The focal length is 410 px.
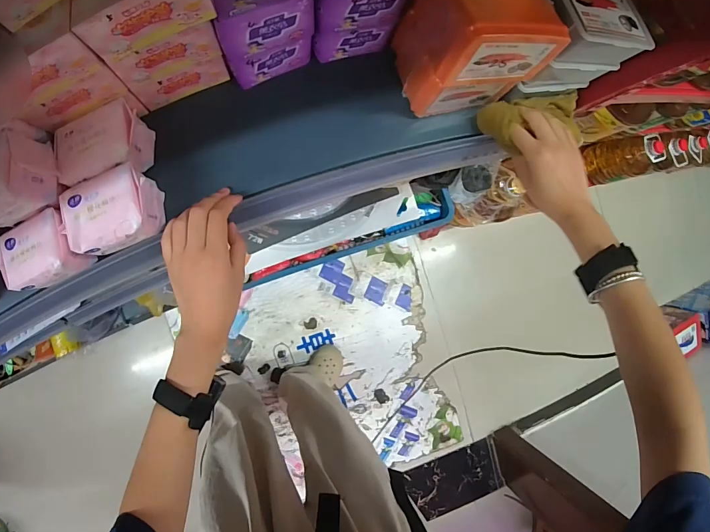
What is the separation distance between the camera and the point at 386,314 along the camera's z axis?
1.277 m

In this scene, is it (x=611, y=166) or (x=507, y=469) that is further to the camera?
(x=507, y=469)

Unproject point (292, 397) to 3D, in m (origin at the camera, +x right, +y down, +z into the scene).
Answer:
(-0.165, 0.339, 1.025)

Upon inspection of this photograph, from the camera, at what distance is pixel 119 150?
1.012 ft

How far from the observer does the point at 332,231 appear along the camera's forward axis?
734mm

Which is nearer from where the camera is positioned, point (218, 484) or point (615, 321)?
point (615, 321)

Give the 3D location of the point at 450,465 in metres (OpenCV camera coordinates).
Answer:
(0.336, 0.696, 1.293)

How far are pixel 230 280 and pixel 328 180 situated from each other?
0.146 meters

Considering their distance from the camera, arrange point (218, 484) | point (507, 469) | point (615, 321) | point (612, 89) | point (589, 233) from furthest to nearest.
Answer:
1. point (507, 469)
2. point (218, 484)
3. point (612, 89)
4. point (589, 233)
5. point (615, 321)

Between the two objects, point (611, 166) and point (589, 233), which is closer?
point (589, 233)

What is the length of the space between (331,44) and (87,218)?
28.9 centimetres

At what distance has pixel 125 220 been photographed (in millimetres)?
307

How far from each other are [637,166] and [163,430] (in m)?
1.385

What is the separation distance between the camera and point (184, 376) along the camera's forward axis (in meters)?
0.346

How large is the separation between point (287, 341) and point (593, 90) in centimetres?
105.6

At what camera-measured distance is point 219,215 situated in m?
0.352

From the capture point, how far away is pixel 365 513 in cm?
51.8

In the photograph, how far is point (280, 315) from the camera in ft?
4.018

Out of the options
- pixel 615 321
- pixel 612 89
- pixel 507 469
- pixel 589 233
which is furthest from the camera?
pixel 507 469

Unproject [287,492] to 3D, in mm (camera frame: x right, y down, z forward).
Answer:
(-116, 370, 597)

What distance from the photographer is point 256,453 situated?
2.308ft

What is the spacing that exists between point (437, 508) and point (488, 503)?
20.1cm

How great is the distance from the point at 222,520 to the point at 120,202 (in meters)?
0.473
